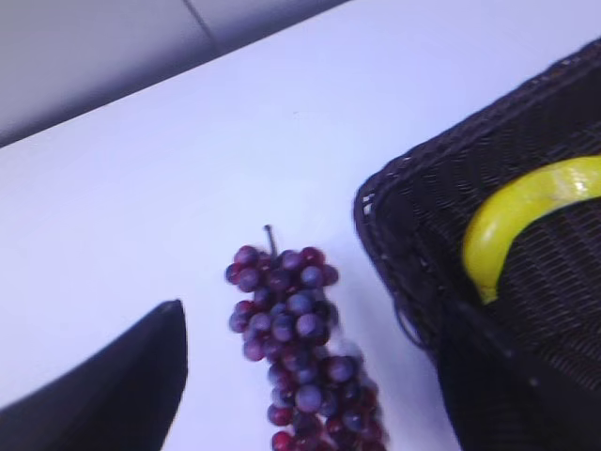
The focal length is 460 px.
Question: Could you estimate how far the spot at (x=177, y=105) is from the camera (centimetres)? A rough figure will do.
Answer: ~47 centimetres

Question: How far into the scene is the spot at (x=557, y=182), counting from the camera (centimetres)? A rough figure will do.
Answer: ~35 centimetres

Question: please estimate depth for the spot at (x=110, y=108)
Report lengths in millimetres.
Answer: ~485 millimetres

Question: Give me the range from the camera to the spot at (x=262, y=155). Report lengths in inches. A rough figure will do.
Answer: ~17 inches

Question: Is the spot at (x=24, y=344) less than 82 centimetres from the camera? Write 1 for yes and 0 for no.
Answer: 1

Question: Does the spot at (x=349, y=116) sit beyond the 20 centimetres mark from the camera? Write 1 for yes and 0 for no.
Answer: 1

